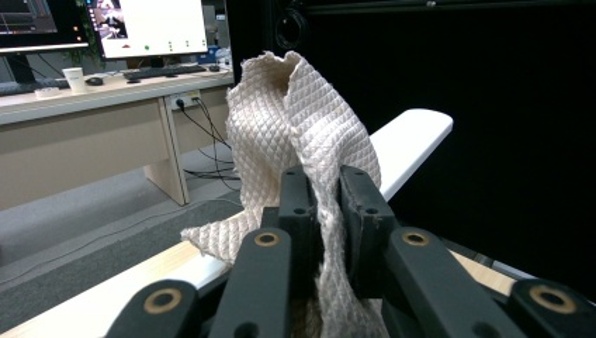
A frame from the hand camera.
I want to know how far the cloth @ (295, 133) is from the camera.
A) 0.05 m
B) 0.11 m
Answer:
B
Let me know the depth of the point at (49, 204).
A) 4.58 m
B) 7.10 m
C) 2.95 m
D) 1.90 m
Answer:
D
Out of the point at (219, 131) and the point at (426, 106), which one is the farther away?
A) the point at (219, 131)
B) the point at (426, 106)
Answer:
A
Where along the depth axis is the point at (461, 117), counting from the camera?
A) 0.69 m
B) 1.08 m
Answer:
B
what is the distance from camera to the point at (75, 61) minus the distance to the point at (49, 119)
A) 0.15 m
B) 0.31 m
C) 0.64 m
D) 1.35 m
Answer:
D
